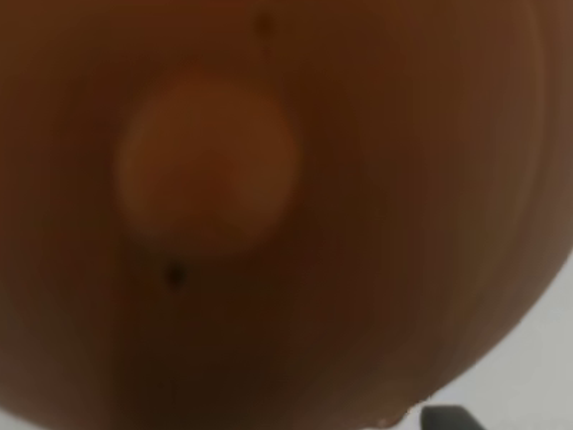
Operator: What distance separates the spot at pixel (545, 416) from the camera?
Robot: 7.0 in
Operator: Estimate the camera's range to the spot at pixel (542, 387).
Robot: 6.9 in
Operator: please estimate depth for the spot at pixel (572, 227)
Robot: 6.0 in
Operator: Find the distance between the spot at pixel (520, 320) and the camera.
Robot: 6.5 in
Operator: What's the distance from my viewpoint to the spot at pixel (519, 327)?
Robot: 6.6 in
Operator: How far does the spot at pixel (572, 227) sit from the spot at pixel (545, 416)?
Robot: 1.8 in
